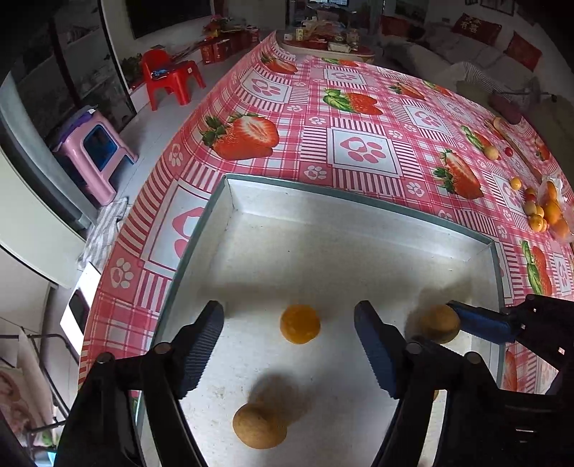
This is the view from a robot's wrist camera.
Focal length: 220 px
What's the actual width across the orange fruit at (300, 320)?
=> 2.2 centimeters
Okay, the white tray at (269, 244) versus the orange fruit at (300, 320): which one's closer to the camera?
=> The orange fruit
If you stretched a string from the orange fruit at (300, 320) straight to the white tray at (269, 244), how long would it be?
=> 5.8 centimeters
